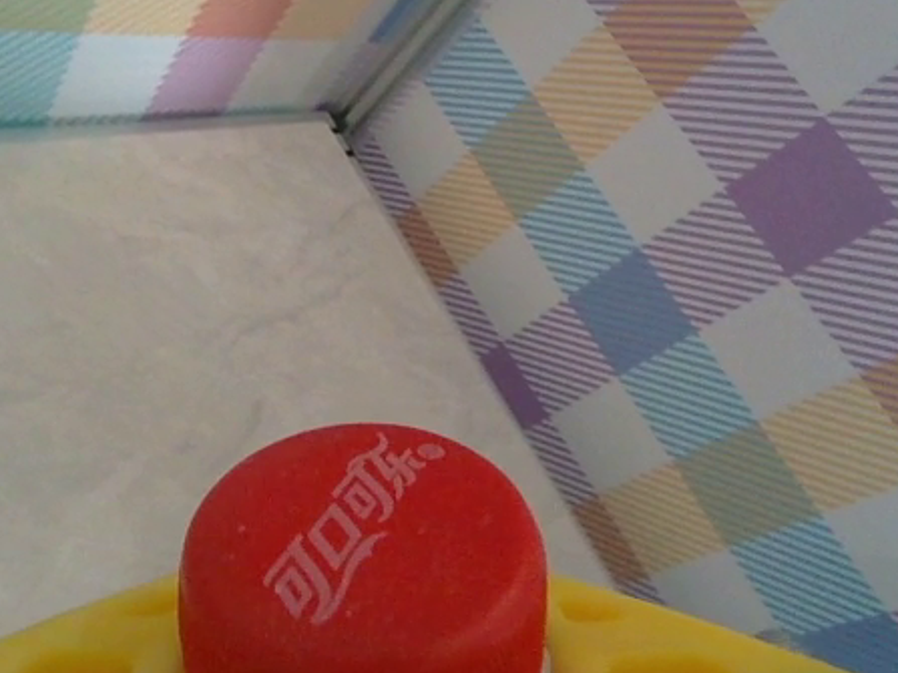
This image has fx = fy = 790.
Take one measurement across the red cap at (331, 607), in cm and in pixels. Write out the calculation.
Physical span ~ 3.0 cm
Endpoints: (179, 607), (545, 607)
Span in the image = 545 - 179 = 366 px
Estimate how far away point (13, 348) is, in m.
0.486
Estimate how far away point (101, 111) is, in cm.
63.6
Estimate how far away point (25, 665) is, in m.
0.068
